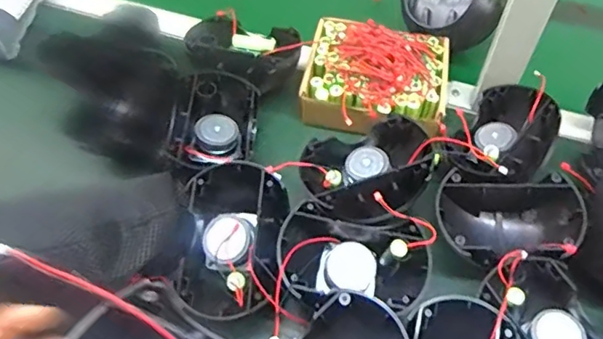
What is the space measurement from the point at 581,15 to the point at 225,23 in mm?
501

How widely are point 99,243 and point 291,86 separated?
271 millimetres

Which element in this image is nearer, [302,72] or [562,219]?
[562,219]

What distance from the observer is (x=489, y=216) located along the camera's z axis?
1.810 feet

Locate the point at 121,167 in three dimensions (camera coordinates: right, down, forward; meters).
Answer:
(-0.193, -0.005, 0.605)

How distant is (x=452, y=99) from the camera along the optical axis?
0.65 metres

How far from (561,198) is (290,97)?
31.9 centimetres

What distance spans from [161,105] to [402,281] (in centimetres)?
31.9

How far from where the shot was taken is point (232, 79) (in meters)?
0.60

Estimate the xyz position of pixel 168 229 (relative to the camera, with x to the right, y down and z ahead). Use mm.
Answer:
(-115, 51, 494)

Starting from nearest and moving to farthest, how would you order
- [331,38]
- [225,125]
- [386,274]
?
[386,274]
[225,125]
[331,38]

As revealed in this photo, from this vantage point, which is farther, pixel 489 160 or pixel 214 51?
pixel 214 51

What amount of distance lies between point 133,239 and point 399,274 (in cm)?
24.1

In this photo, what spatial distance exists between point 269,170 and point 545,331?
28.2cm

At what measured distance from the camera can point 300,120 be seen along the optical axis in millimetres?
631

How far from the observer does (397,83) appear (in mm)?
575

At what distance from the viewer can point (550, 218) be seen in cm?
52.7

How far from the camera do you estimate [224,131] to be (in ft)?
1.87

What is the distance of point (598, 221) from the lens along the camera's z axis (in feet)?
1.62

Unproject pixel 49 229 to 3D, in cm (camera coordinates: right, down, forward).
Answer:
(-21.7, 4.9, 49.5)

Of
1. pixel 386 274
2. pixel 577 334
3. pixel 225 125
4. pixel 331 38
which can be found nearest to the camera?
pixel 577 334

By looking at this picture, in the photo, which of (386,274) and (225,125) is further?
(225,125)

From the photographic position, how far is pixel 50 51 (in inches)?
27.03
